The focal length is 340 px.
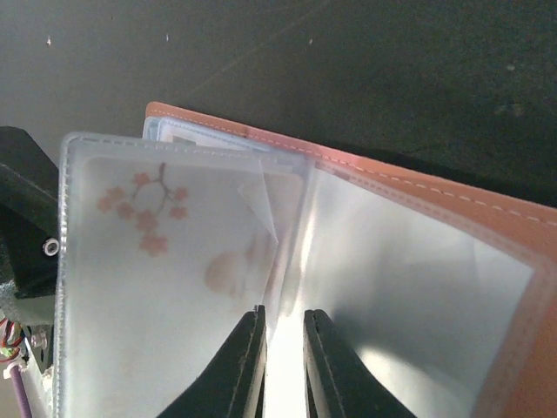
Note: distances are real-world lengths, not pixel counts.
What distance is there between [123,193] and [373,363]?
73 millimetres

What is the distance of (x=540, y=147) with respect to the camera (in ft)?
0.209

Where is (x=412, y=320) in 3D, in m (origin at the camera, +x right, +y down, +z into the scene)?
(0.031, 0.025, 0.077)

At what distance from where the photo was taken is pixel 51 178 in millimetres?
94

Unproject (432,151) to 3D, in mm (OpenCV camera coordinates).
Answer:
(36, -13, 77)

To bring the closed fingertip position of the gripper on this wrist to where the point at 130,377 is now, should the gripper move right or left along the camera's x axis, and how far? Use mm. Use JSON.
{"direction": "left", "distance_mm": 41}

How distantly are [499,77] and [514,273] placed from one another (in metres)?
0.039

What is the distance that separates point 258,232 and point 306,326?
0.029m

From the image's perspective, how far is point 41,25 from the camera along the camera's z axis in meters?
0.251

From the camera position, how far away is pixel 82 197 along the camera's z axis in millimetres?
75

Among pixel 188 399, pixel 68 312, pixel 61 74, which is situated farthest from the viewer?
pixel 61 74

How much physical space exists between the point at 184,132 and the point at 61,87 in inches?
6.15

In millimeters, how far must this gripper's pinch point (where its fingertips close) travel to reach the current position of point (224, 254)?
27

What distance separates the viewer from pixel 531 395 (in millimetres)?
64

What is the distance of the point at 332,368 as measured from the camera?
0.062m

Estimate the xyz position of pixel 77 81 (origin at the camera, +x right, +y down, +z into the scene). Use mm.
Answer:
(-123, -81, 211)

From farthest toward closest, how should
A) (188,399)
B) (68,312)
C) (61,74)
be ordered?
(61,74) → (68,312) → (188,399)

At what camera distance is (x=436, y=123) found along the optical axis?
76 mm

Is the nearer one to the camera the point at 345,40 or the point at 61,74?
the point at 345,40

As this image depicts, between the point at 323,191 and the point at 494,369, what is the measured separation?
0.054 meters

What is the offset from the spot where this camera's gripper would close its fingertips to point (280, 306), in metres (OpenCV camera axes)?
(-0.001, -0.004, 0.008)

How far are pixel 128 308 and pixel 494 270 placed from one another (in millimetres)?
83

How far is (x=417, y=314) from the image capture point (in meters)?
0.076

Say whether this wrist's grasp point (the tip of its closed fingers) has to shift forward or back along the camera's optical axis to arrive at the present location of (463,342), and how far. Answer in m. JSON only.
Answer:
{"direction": "back", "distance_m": 0.025}

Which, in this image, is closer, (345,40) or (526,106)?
(526,106)

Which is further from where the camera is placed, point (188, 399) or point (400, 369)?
point (400, 369)

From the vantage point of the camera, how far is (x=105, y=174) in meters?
0.076
